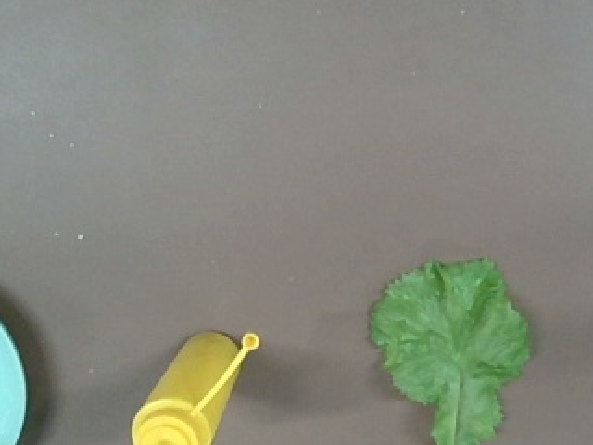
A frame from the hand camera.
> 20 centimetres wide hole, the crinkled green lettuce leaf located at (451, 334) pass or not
yes
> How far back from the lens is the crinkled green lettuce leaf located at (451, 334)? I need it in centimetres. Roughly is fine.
about 56 centimetres
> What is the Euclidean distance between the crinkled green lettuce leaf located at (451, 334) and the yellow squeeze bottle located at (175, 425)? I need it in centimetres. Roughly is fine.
about 23 centimetres
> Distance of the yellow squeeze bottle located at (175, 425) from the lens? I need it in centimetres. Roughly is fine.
about 42 centimetres
